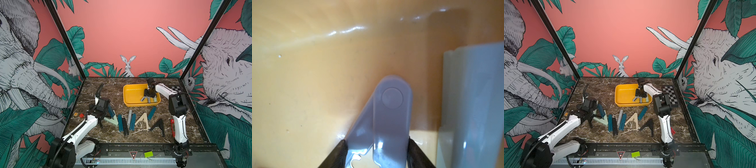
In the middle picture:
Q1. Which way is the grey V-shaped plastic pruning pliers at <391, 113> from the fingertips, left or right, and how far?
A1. right 1.1 centimeters

